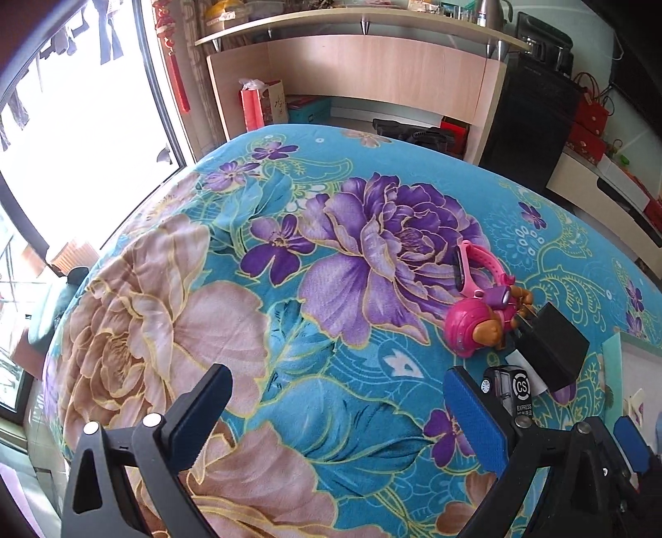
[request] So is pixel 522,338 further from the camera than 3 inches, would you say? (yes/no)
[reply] yes
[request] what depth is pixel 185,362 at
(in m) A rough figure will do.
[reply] ~0.16 meters
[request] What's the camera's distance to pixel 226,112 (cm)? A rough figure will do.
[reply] ~97 centimeters
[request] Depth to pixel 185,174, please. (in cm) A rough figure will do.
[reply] ~30 centimeters
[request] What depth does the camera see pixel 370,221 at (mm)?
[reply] ~238 millimeters
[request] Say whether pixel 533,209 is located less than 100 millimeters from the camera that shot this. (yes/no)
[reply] no
